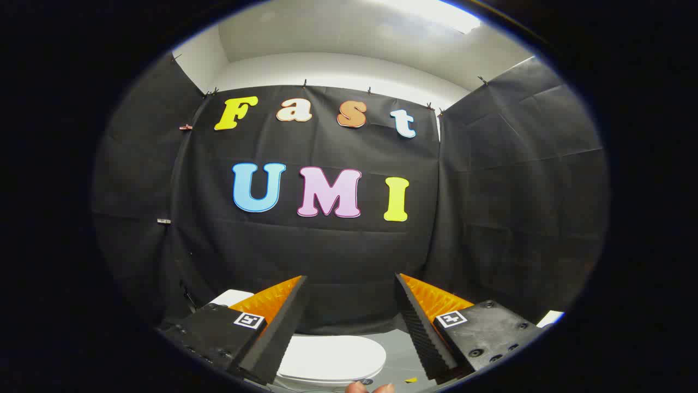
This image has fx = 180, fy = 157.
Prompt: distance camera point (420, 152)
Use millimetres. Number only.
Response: 1165

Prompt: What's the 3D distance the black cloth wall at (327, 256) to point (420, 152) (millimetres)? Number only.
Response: 1003

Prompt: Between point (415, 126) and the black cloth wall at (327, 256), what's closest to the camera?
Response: black cloth wall at (327, 256)

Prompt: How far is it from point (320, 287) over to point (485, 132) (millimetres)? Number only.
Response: 1439

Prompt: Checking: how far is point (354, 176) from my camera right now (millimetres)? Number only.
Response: 1048

